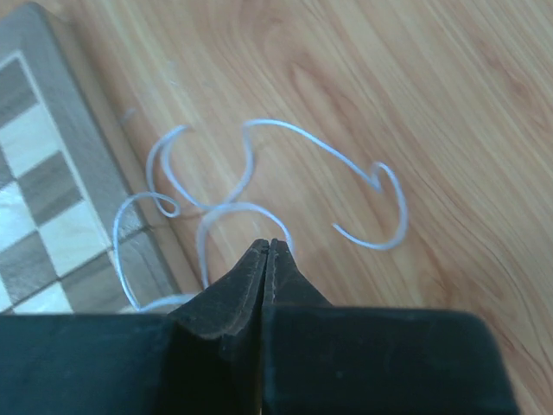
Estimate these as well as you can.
lens-to-spot at pixel x=429, y=141 distance:
7.1 in
distance camera to the spot at pixel x=31, y=92:
7.7 in
the spot at pixel x=417, y=20 depth from viewpoint:
7.3 in
measured distance the spot at pixel x=47, y=211 to the spot at pixel x=31, y=92:
2.6 in
